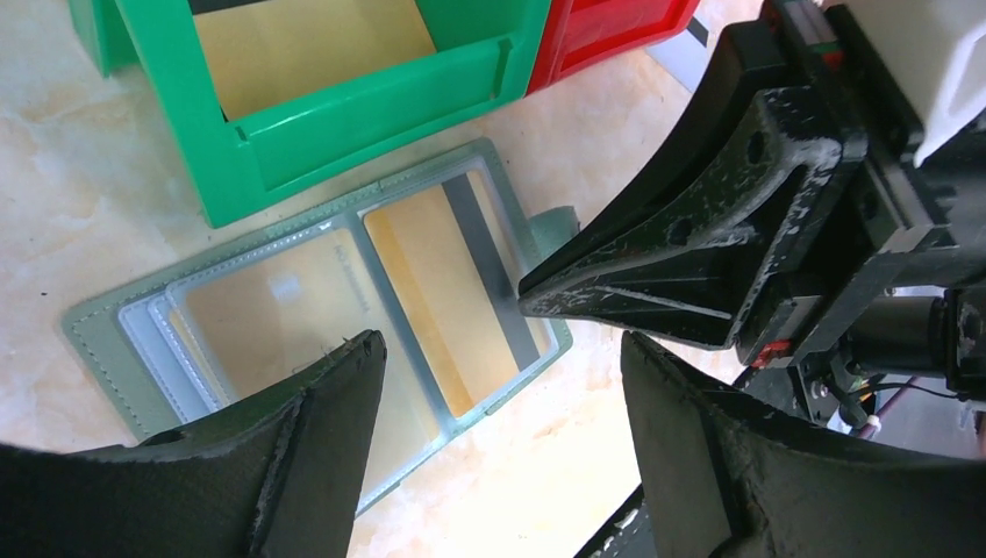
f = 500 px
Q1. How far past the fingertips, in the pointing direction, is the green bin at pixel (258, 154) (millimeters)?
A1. 25 mm

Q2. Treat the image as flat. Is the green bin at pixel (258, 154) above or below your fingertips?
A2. above

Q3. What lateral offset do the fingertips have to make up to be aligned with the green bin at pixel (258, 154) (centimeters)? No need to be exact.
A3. left 6 cm

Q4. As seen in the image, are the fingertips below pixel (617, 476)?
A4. no

